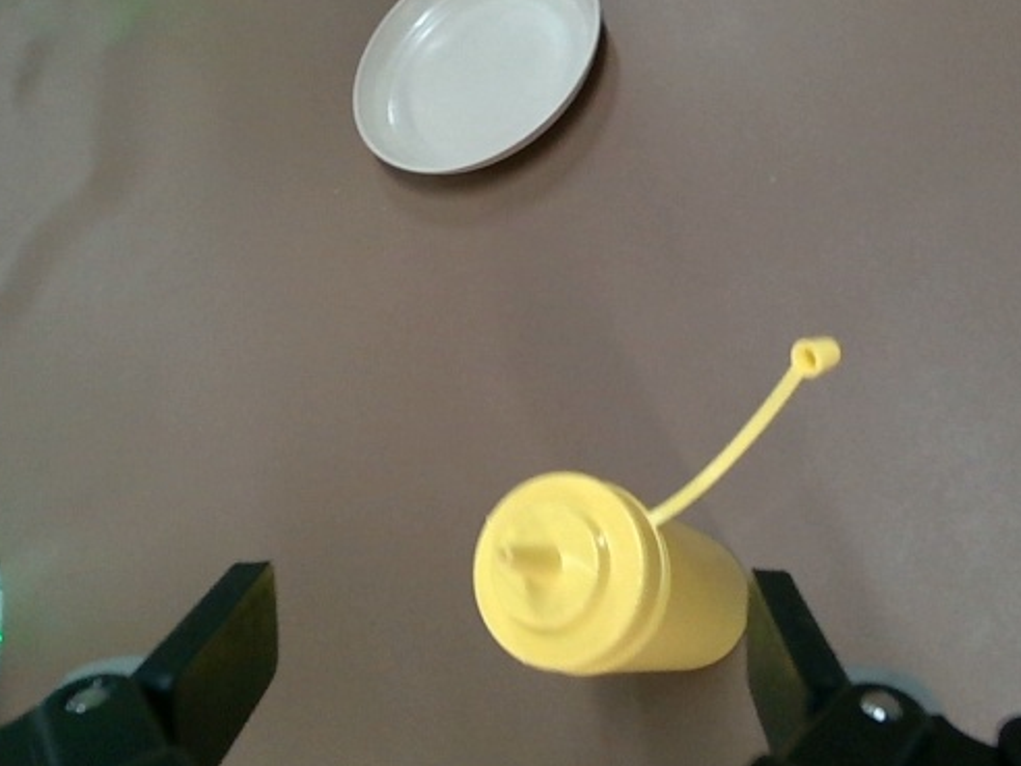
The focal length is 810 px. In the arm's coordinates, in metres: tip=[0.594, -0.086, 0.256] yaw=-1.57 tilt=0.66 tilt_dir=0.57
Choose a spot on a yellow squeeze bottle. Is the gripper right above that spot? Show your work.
Yellow squeeze bottle: at (592, 586)
Where the gripper would land: (670, 609)
Gap right in the picture ~ -0.017 m
Gap up in the picture ~ 0.006 m
Picture right, in the arm's axes = (cos(yaw), sin(yaw)) = (cos(-1.57), sin(-1.57)) = (0.001, -1.000)
Picture up, in the arm's axes = (-sin(yaw), cos(yaw)) = (1.000, 0.001)
Move = gap right * picture right + gap up * picture up = -0.017 * (0.001, -1.000) + 0.006 * (1.000, 0.001) = (0.006, 0.017) m
Goal = tip + move = (0.594, -0.086) + (0.006, 0.017) = (0.600, -0.069) m
Length of the move = sqrt(0.006**2 + 0.017**2) = 0.018 m
Lined up (within 0.02 m)? 0.018 < 0.02, so yes
